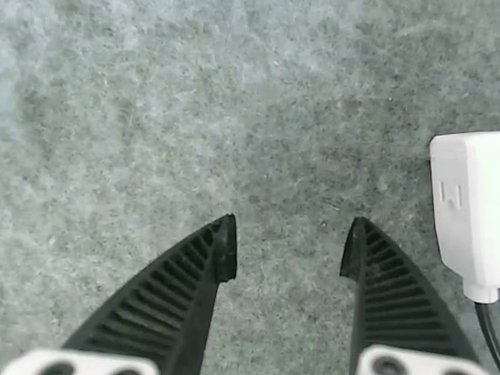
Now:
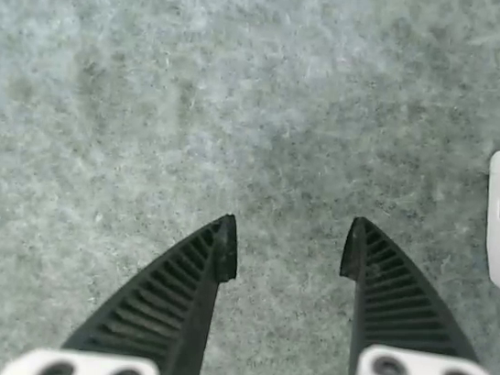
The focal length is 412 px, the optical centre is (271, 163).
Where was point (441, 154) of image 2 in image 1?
[382, 145]
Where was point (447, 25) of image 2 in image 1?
[373, 19]
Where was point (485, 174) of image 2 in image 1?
[427, 160]
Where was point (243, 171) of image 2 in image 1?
[190, 181]
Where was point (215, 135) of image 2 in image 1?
[159, 149]
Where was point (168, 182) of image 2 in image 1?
[118, 200]
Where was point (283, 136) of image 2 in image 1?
[225, 143]
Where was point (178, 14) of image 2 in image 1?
[111, 35]
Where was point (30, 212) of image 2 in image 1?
out of view
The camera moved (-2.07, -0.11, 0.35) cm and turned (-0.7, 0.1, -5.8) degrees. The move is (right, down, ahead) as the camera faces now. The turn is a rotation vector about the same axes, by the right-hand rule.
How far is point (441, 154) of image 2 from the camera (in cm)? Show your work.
Match in image 1: (382, 145)
Lens distortion: small
Without the rotation = (382, 145) rotated by (0.7, -0.1, 5.8) degrees = (383, 151)
Disparity in x = 383 - 441 = -58 px
Pixels from centre = 383 - 271 = 112 px
Depth = (focal length * move right - pixels from centre * move ahead) / disparity = (412 * (-2.07) - 112 * 0.35) / (-58) = (-852.84 - 39.2) / (-58) = -892.04 / (-58) = 15.4 cm
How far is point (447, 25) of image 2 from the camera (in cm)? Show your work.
Match in image 1: (373, 19)
Lens distortion: small
Without the rotation = (373, 19) rotated by (0.7, -0.1, 5.8) degrees = (387, 24)
Disparity in x = 387 - 447 = -60 px
Pixels from centre = 387 - 271 = 116 px
Depth = (focal length * move right - pixels from centre * move ahead) / disparity = (412 * (-2.07) - 116 * 0.35) / (-60) = (-852.84 - 40.6) / (-60) = -893.44 / (-60) = 14.9 cm
